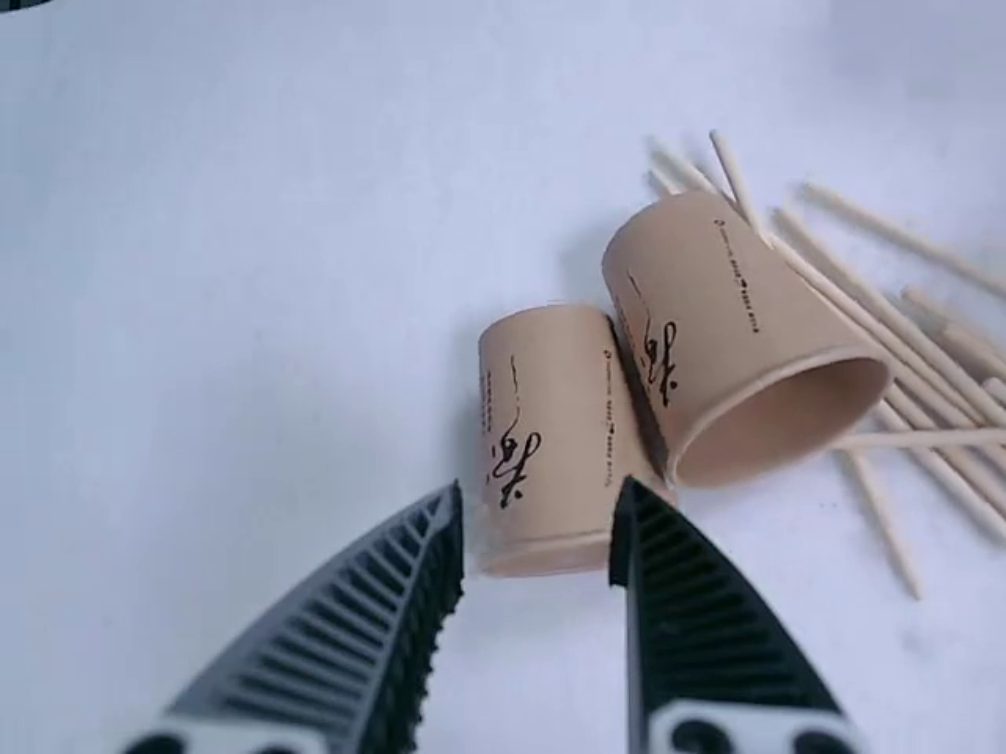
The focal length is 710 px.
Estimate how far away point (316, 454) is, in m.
0.323
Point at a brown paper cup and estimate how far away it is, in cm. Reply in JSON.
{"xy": [752, 373], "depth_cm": 19.0}
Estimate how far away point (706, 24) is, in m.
0.299
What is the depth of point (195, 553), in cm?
33.4
